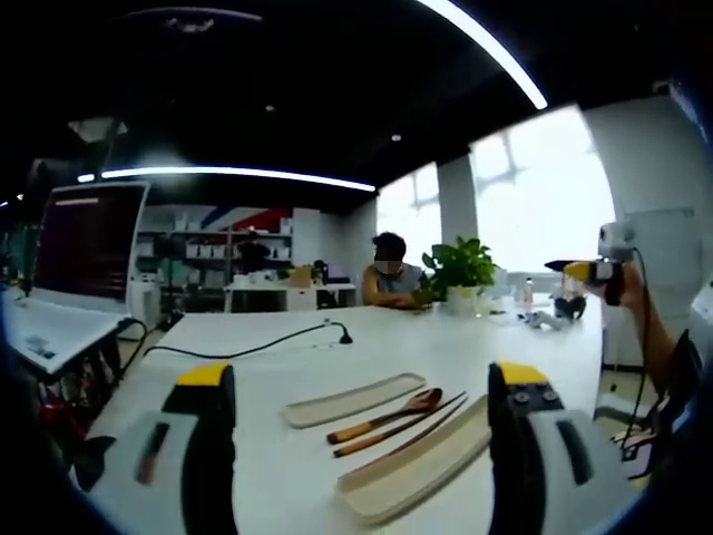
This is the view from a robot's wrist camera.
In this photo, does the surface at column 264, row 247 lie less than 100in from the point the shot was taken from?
No

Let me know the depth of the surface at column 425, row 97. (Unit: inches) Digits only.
81.7

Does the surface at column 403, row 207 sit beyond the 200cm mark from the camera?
Yes

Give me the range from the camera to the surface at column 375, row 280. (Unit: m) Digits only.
1.576

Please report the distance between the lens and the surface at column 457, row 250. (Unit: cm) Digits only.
105.4

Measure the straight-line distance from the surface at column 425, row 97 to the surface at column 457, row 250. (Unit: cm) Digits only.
210.1

